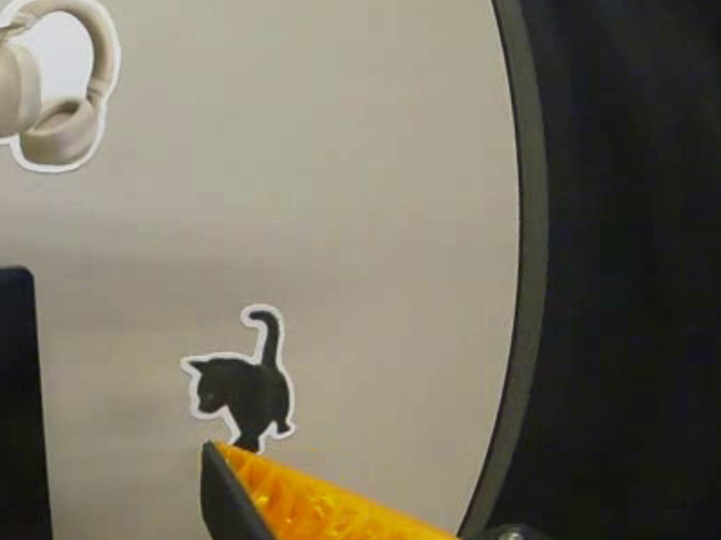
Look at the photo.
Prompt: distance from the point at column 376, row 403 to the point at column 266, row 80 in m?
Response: approx 0.129 m

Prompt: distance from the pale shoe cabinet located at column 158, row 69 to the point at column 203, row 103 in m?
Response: approx 0.017 m

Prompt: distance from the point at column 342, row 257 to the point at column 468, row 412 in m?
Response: approx 0.105 m

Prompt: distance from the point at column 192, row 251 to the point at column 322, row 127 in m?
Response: approx 0.059 m

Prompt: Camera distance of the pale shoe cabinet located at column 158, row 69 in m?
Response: Its depth is about 0.143 m.

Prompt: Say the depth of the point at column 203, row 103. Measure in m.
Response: Roughly 0.152 m.

